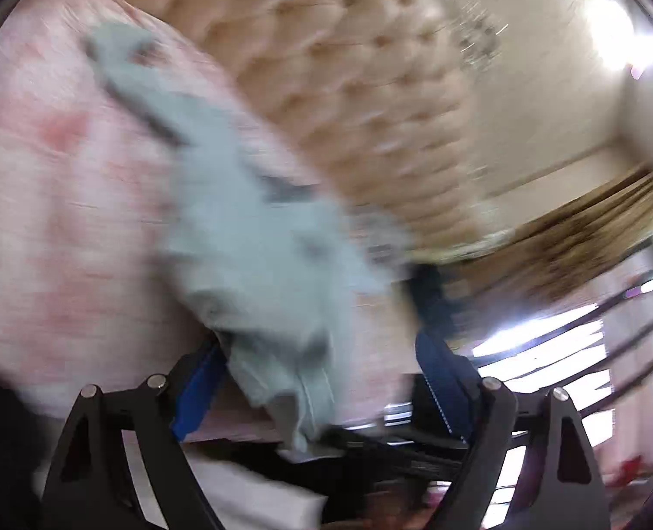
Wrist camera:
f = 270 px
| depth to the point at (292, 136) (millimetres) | 612 |
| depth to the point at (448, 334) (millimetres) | 1004 |
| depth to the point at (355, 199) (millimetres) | 871 |
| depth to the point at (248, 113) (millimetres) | 514 |
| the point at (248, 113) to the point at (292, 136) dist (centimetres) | 13.4 |
